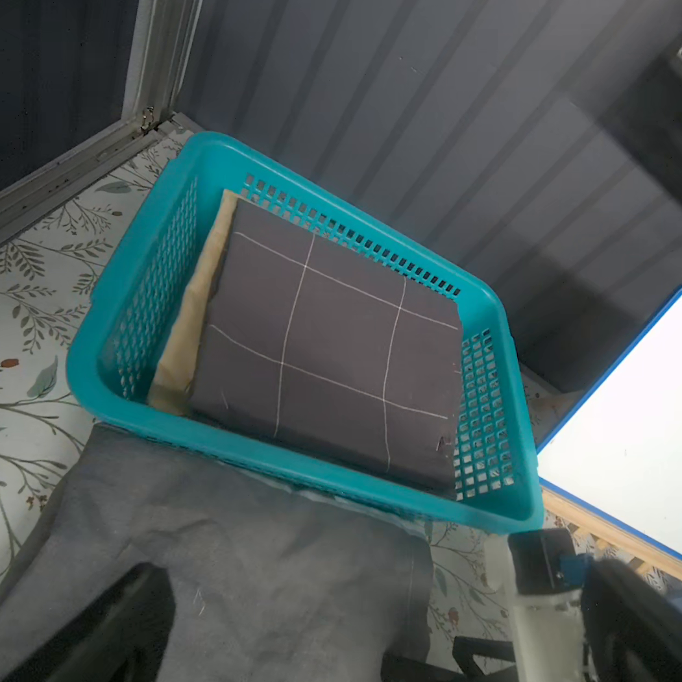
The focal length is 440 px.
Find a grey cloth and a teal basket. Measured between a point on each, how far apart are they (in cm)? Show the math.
Grey cloth: pixel (328, 366), depth ≈ 36.9 cm
Teal basket: pixel (120, 339), depth ≈ 26.2 cm
Gap in the image plane ≈ 11.7 cm
Depth gap = 36.9 − 26.2 = 10.7 cm
Distance = √(gap in the image plane² + depth gap²) = √(11.7² + 10.7²) = 15.9 cm
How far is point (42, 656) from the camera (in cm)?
6.8
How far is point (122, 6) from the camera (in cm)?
43.4
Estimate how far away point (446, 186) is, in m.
0.547
